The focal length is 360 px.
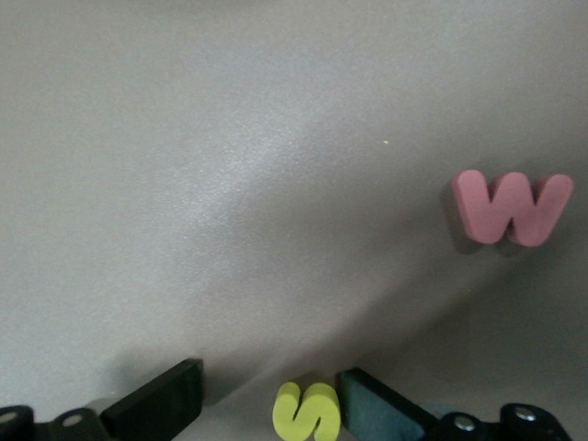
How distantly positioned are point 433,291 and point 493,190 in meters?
0.04

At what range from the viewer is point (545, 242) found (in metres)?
0.12

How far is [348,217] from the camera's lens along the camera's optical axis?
12.9 cm

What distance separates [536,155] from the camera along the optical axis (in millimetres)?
122

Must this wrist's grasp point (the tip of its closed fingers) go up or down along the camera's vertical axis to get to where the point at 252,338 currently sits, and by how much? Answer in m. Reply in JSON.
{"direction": "up", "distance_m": 0.019}

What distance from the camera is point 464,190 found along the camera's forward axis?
0.12m

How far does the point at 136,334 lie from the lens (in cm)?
14.0

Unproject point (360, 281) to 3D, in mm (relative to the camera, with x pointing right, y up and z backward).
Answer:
(23, -21, -131)

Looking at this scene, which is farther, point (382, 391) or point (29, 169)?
point (29, 169)

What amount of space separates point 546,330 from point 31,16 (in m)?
0.22

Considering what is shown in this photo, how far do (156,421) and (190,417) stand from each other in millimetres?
48

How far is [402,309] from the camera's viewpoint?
0.13 meters

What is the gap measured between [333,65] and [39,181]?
0.402ft

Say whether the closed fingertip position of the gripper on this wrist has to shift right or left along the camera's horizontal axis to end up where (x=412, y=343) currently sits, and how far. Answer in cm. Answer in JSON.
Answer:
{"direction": "right", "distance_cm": 5.3}

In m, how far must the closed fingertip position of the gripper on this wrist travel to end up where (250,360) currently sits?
0.03

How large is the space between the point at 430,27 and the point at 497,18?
0.02 meters

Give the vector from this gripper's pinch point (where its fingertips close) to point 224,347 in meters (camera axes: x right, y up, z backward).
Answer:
(-0.018, 0.015, 0.027)

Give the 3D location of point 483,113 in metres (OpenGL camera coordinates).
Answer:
(0.065, 0.039, -0.123)

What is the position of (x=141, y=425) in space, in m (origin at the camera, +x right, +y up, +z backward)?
(-0.040, -0.052, -0.090)

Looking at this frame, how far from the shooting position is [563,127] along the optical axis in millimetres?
121

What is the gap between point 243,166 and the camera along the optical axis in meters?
0.13

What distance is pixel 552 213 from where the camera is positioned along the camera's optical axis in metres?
0.12

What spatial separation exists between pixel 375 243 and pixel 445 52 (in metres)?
0.07
